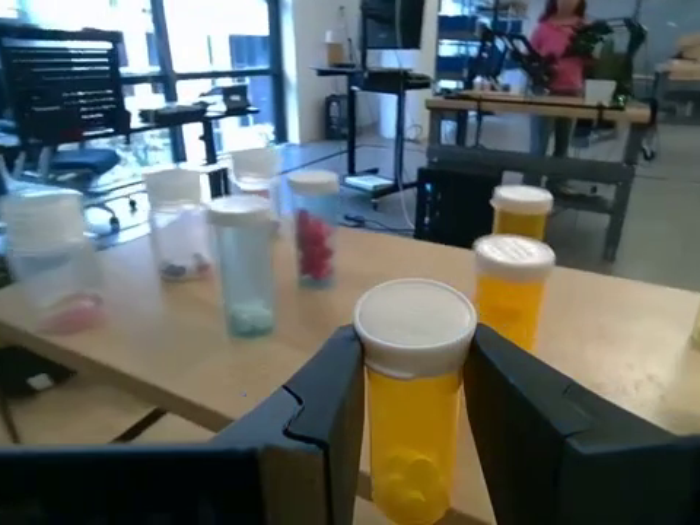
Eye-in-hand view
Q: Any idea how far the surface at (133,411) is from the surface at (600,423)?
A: Approximately 0.397 meters.
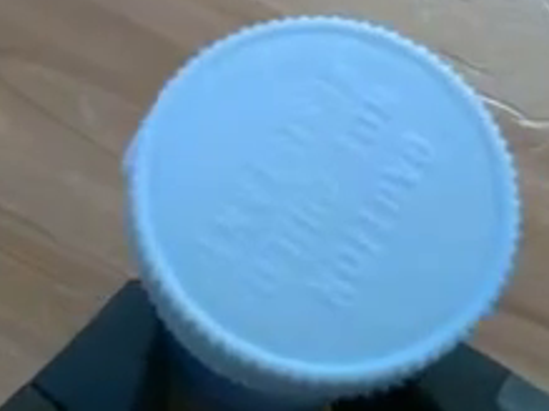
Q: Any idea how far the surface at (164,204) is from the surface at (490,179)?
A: Approximately 0.025 meters.
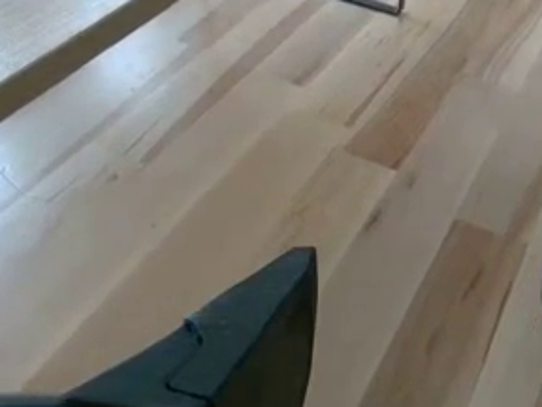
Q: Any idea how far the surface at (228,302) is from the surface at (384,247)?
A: Approximately 0.247 meters.
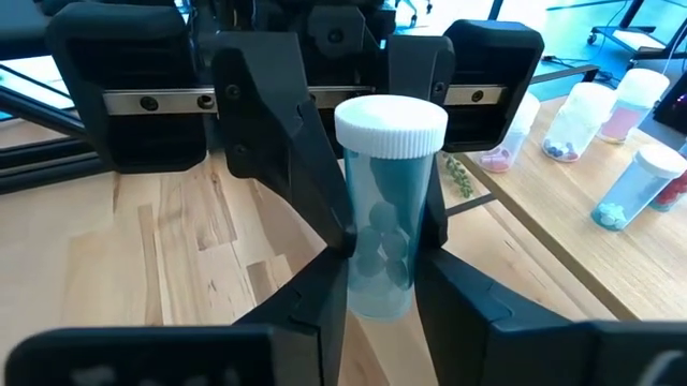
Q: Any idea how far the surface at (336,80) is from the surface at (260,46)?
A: Approximately 0.041 meters.
